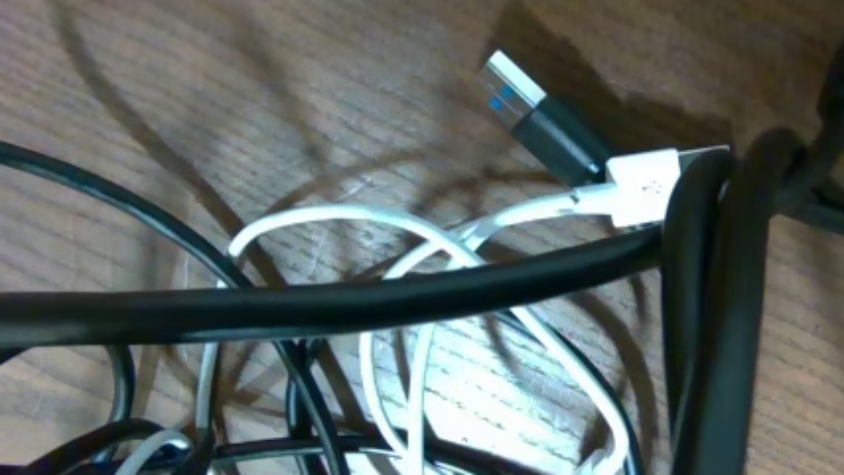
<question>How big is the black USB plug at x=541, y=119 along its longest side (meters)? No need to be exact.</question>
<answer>0.03</answer>
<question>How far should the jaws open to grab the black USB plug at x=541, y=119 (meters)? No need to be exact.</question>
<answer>0.01</answer>
